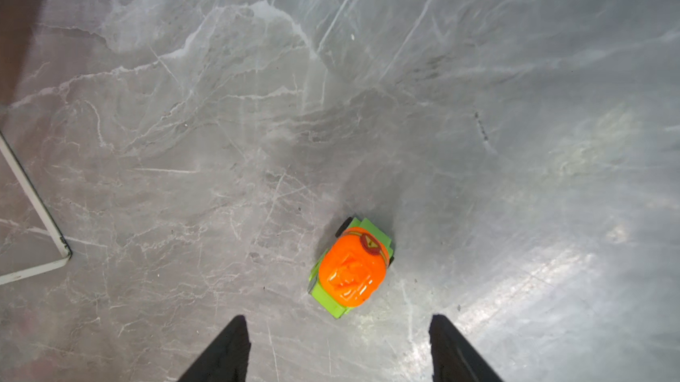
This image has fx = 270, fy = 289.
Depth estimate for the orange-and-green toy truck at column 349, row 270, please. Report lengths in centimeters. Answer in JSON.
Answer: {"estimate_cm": 11.8}
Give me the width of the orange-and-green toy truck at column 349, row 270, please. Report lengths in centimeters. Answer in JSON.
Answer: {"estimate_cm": 2.7}
